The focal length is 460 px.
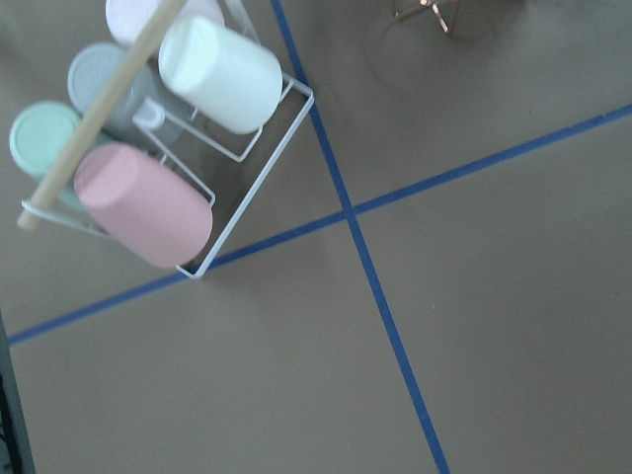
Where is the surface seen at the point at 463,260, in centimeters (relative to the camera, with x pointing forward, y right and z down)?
(50.0, 16.0, 2.2)

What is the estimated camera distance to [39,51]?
1.980 ft

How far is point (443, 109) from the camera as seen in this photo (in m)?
0.517

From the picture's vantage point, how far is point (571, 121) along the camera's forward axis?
48.6 cm

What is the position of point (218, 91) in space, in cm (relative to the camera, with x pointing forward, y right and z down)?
(35.8, -7.6, -11.6)

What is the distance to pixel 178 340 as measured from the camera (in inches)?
21.09

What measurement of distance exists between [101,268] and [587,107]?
0.581 meters

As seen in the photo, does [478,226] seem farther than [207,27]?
Yes

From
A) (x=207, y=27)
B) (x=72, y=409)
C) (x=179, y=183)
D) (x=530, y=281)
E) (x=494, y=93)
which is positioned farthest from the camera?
(x=72, y=409)

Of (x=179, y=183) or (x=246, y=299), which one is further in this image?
(x=246, y=299)

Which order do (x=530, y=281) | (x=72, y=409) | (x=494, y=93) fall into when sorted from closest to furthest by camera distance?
(x=530, y=281) < (x=494, y=93) < (x=72, y=409)

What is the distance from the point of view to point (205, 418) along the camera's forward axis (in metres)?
0.517

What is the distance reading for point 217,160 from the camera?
0.549 meters

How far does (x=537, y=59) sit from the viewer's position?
1.685 ft

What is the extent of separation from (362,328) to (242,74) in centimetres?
29.1

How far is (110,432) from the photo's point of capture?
0.539 m

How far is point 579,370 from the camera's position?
1.472 feet

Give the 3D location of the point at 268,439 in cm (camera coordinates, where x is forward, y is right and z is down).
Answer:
(49.9, -5.3, 21.8)

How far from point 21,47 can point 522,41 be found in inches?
25.09

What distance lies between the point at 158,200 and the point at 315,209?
210mm

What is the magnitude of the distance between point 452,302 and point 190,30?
361mm

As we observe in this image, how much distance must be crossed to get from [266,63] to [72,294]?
37.8 centimetres
